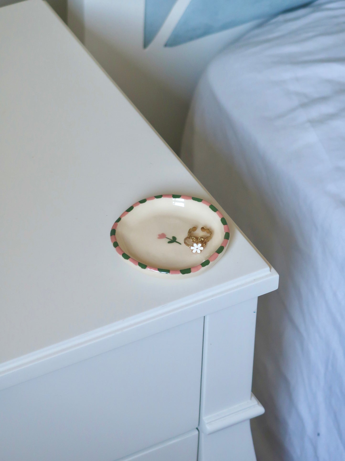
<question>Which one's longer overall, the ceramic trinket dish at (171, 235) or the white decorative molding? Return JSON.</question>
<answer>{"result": "ceramic trinket dish"}</answer>
